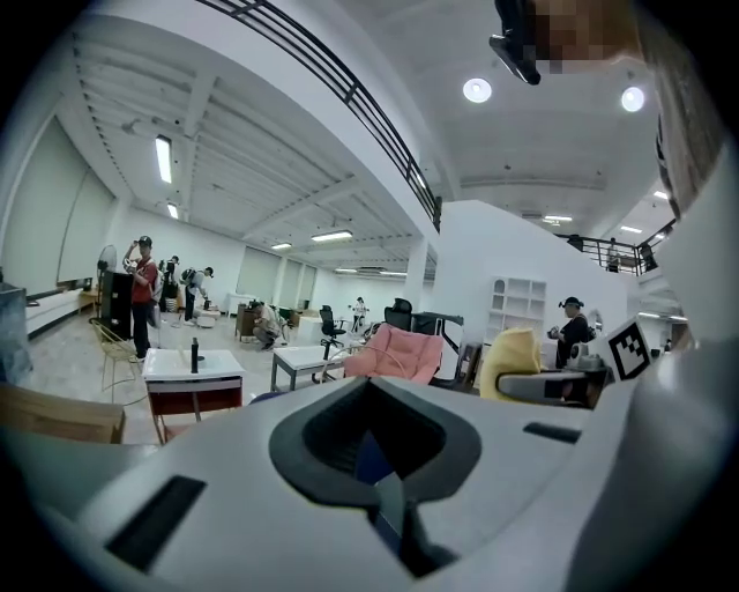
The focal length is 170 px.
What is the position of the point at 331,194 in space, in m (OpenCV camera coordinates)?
(-0.494, -1.364, 2.235)

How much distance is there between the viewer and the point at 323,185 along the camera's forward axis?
2.313 metres

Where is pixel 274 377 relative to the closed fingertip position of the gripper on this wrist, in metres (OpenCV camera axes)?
(-0.882, 0.759, 1.311)

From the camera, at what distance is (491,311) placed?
2.687 meters

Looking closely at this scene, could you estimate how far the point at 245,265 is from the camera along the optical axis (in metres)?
4.940

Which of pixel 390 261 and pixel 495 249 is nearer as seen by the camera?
pixel 495 249

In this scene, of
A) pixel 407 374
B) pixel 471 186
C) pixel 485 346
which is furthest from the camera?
pixel 471 186

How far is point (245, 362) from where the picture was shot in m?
2.478

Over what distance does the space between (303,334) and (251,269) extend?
2789 mm

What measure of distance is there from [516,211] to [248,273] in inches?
357.02

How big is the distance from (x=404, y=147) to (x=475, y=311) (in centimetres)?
321.8

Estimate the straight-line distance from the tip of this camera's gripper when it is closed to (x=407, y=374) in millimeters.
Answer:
1446

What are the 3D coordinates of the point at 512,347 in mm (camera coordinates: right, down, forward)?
(173, 67, 166)

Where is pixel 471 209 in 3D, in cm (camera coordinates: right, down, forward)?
(241.7, -188.7, 343.4)

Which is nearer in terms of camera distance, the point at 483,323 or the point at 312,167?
the point at 312,167

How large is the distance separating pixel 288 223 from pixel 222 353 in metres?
3.656

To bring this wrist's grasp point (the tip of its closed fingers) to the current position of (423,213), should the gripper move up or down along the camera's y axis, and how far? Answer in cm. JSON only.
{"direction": "up", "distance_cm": 139.4}

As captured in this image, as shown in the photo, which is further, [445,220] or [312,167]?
[445,220]

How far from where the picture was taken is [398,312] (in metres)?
2.094

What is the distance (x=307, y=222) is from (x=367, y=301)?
3.188m

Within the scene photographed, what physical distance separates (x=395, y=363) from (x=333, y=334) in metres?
3.594

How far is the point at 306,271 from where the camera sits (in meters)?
5.826

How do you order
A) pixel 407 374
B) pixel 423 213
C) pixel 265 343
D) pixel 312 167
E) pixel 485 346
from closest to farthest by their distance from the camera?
pixel 407 374 < pixel 312 167 < pixel 485 346 < pixel 423 213 < pixel 265 343

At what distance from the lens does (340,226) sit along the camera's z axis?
376.4 cm

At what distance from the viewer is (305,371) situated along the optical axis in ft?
4.154

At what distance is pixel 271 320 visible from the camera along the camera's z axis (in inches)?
132.29

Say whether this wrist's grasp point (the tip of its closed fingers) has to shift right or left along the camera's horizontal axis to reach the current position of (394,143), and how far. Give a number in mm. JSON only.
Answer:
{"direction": "right", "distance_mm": 414}
